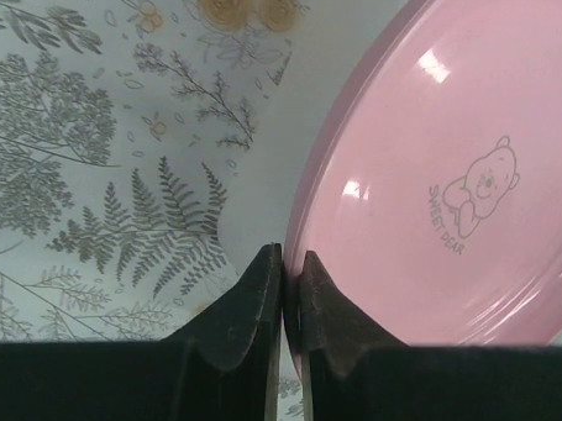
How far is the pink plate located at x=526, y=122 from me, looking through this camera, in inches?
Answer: 6.9
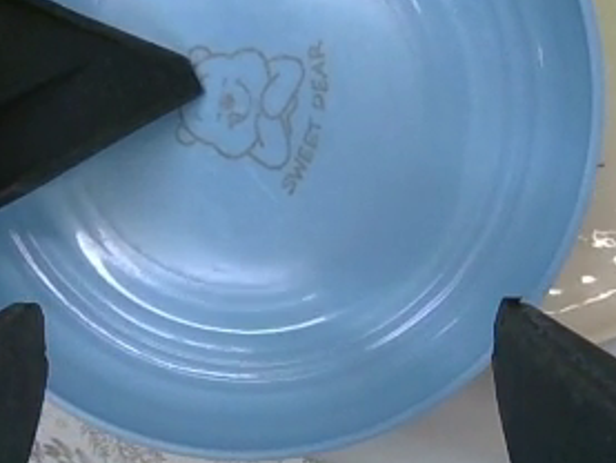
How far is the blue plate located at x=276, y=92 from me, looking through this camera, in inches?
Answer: 10.2
